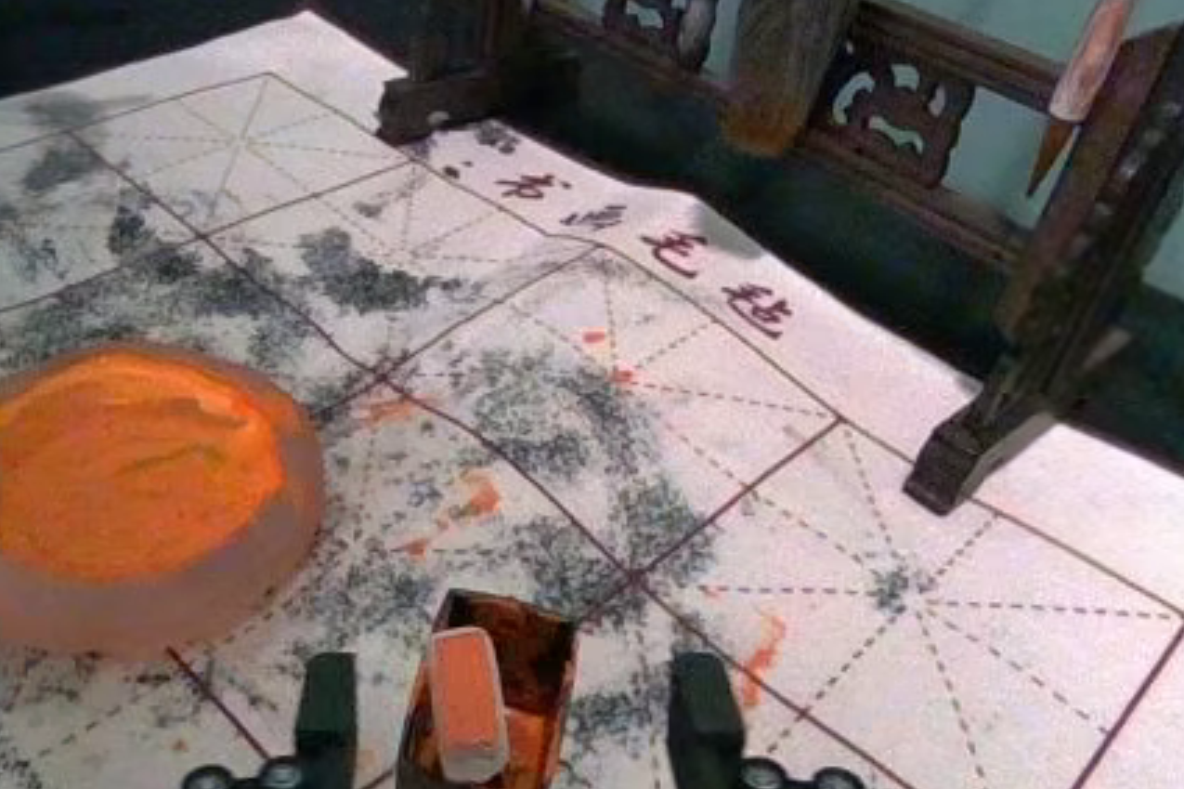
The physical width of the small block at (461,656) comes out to one centimetre.
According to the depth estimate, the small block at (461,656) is seventeen centimetres from the camera.
